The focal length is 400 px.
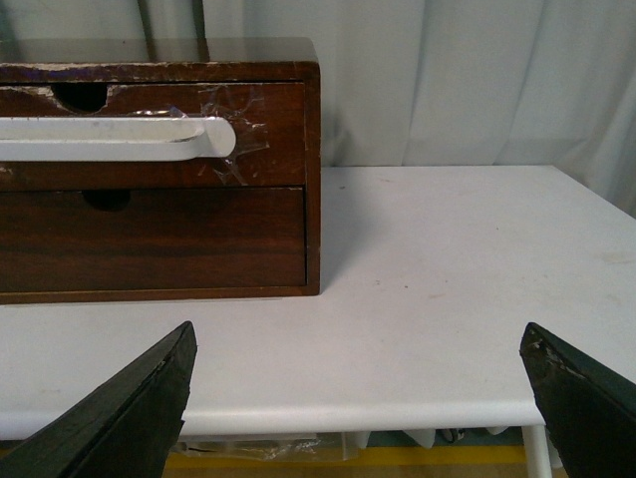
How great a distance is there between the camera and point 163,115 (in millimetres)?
295

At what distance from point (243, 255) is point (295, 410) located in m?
0.141

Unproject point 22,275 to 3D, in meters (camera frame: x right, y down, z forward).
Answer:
(-0.276, 0.034, 0.366)

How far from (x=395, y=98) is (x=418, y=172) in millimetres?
130

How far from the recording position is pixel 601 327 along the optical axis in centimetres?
35.4

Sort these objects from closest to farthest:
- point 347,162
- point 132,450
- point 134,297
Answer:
1. point 132,450
2. point 134,297
3. point 347,162

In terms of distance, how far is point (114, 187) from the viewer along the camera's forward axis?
0.320m

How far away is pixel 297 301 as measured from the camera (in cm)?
38.6

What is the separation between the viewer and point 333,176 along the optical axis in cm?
66.2

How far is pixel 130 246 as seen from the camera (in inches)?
13.85

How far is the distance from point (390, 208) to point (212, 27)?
0.344 meters

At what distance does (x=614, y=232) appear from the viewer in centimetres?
50.2

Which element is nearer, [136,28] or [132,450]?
[132,450]

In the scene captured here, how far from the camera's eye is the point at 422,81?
598mm

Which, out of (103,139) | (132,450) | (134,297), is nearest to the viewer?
(132,450)

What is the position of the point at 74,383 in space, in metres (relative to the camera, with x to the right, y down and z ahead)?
(-0.190, 0.113, 0.305)

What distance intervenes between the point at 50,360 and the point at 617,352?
0.473m

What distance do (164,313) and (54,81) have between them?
20.8cm

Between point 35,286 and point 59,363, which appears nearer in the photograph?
point 59,363

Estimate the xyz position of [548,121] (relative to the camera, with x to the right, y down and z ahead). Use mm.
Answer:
(376, -192, 642)

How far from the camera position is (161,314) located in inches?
14.54

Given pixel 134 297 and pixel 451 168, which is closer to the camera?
pixel 134 297

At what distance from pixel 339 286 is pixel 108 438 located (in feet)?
1.136
